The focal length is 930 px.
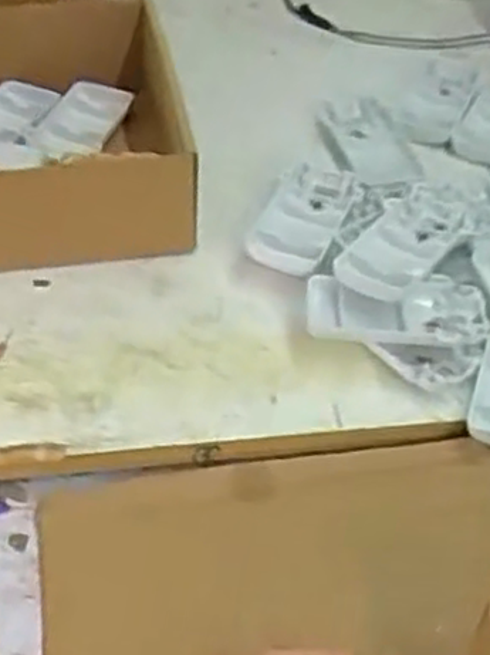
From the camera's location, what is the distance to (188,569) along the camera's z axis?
1.462ft

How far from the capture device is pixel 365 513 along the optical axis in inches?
18.27

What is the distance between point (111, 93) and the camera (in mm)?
658

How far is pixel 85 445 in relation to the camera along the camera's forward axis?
466mm

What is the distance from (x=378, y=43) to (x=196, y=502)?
1.440 ft

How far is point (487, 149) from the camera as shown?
646 mm

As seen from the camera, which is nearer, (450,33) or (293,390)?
(293,390)

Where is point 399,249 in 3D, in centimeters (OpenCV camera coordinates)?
(8.7, -4.3, 54.0)

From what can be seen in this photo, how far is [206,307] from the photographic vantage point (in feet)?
1.775

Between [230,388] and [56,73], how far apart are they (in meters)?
0.283

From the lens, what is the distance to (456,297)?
527mm

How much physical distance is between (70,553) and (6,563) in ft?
0.103

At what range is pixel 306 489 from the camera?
47.1 centimetres

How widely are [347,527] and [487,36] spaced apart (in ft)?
1.502

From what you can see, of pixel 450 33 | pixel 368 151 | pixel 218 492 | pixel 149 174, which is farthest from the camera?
pixel 450 33

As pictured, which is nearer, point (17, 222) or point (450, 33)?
point (17, 222)

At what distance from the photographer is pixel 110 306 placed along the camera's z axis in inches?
21.30

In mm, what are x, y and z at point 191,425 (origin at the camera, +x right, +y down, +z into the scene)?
(-28, 50, 475)

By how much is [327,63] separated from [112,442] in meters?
0.390

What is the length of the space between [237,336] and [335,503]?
0.113 m

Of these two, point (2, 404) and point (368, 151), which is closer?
point (2, 404)

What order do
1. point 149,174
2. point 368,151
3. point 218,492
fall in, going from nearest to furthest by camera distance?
point 218,492
point 149,174
point 368,151

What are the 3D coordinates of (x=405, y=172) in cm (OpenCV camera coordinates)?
(10.4, -9.9, 62.5)
